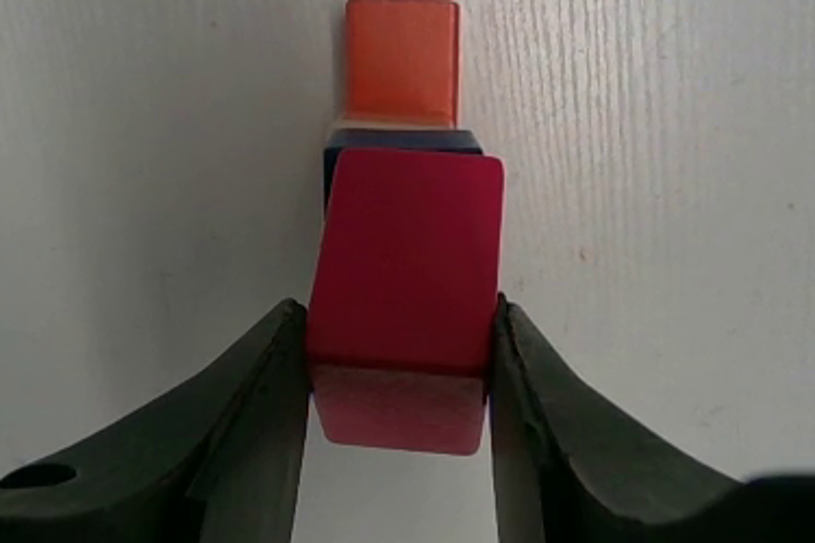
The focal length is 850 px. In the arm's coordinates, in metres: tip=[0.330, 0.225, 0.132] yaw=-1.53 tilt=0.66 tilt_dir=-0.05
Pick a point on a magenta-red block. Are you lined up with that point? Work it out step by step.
Magenta-red block: at (405, 289)
Spot straight below the gripper: (401, 320)
Offset right in the picture ≈ 0.000 m
Offset up in the picture ≈ 0.008 m
Picture right, in the arm's axes = (cos(yaw), sin(yaw)) = (cos(-1.53), sin(-1.53)) = (0.041, -0.999)
Picture up, in the arm's axes = (-sin(yaw), cos(yaw)) = (0.999, 0.041)
Move = offset right × picture right + offset up × picture up = 0.000 × (0.041, -0.999) + 0.008 × (0.999, 0.041) = (0.008, 0.000) m
New position = tip + move = (0.330, 0.225) + (0.008, 0.000) = (0.338, 0.225) m
Distance to move = √(0.008² + 0.000²) = 0.008 m
Lined up (within 0.02 m)? 0.008 < 0.02, so yes
